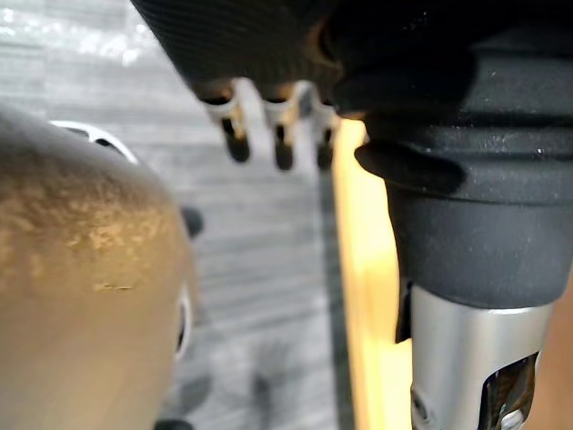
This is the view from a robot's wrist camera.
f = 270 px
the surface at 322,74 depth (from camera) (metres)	0.094
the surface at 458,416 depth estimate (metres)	0.071
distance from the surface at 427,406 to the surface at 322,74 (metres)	0.109
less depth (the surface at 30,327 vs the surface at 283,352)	surface at 30,327
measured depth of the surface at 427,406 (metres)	0.077
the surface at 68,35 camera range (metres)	0.464
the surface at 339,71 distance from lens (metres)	0.085
